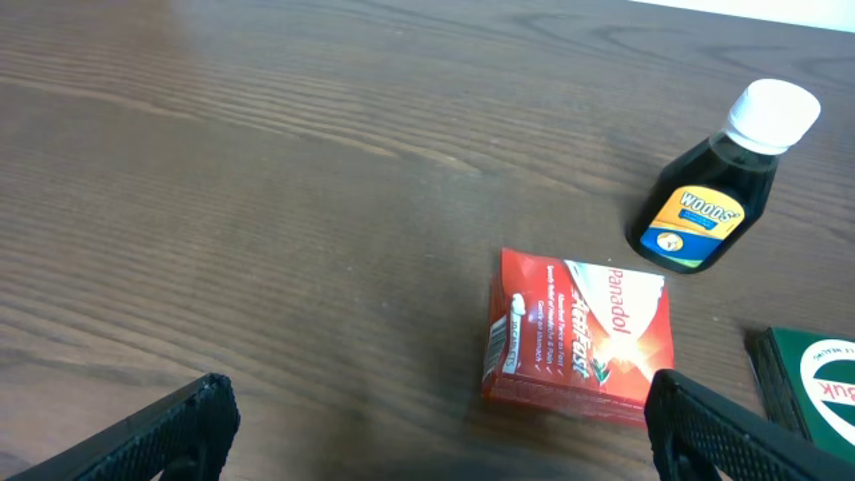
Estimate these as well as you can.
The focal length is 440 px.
Input: Forward gap along the gripper's axis between gripper tips and the bottle?
Output: Depth-wise, along the approach, the bottle lies in front of the fingers by 136 millimetres.
Input: Forward gap along the gripper's axis between gripper tips and the red box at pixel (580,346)?
Output: Depth-wise, along the approach, the red box lies in front of the fingers by 83 millimetres.
Input: From the wrist camera, does the red box show up left or right of the gripper?
Output: Measured against the claw, the red box lies right.
Input: The gripper needs to line up with the bottle; what side-to-side move does that take?
Output: The arm's lateral step to align the jaws with the bottle is 142 millimetres to the right.
